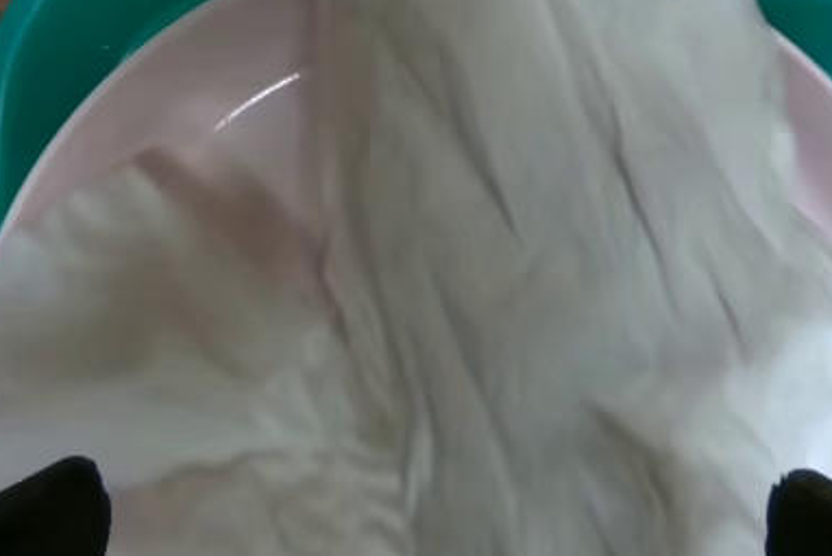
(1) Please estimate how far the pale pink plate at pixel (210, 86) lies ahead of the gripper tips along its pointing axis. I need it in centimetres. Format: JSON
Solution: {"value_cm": 5.8}
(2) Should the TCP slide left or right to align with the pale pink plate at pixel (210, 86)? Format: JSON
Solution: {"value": "left"}
